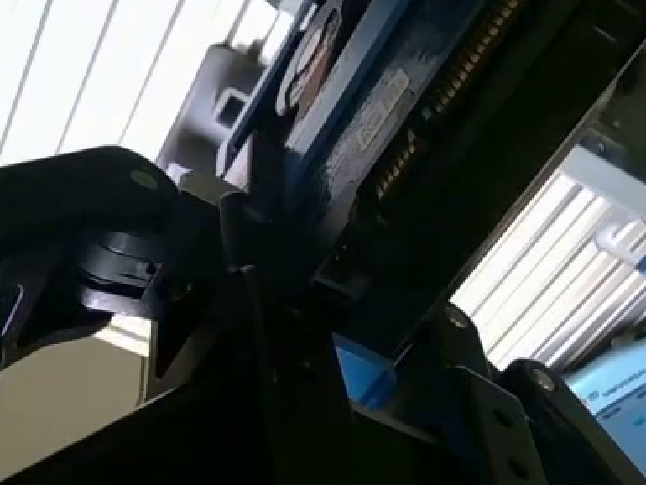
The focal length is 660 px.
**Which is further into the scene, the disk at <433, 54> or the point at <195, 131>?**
The point at <195, 131> is farther.

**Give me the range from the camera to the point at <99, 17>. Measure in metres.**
The depth is 0.452 m.

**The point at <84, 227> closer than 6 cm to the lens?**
no

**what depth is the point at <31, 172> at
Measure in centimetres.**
It's 9.1 cm away.

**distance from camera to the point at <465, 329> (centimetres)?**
It's about 12.0 cm away.

